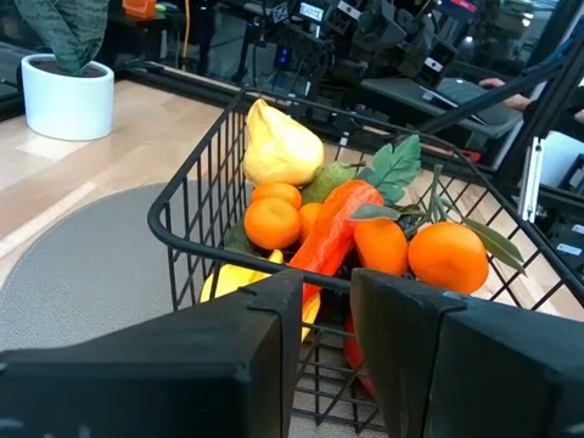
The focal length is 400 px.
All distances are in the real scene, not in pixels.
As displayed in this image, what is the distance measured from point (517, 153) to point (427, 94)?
0.327 m

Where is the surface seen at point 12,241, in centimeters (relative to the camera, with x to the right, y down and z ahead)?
(-21.6, 1.7, 30.0)

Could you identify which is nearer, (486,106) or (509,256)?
(509,256)

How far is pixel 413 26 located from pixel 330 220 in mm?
403

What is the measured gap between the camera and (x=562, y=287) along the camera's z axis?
47.4 cm

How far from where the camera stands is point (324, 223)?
27.2 cm

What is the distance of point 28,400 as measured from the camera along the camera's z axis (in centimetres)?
3.7

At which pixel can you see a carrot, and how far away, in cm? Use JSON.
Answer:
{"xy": [326, 237], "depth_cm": 26.3}

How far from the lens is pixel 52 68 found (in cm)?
45.4

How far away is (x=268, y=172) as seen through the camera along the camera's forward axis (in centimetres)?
34.3

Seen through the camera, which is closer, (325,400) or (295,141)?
(325,400)

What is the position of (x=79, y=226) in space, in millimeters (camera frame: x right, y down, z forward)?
(-183, 7, 336)

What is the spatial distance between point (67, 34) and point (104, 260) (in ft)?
0.886

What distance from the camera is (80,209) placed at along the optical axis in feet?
1.167

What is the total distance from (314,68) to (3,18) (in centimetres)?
414.7

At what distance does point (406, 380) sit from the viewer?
0.238ft

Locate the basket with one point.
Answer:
[190,231]

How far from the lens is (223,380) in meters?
0.036

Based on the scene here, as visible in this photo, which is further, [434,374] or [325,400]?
[325,400]
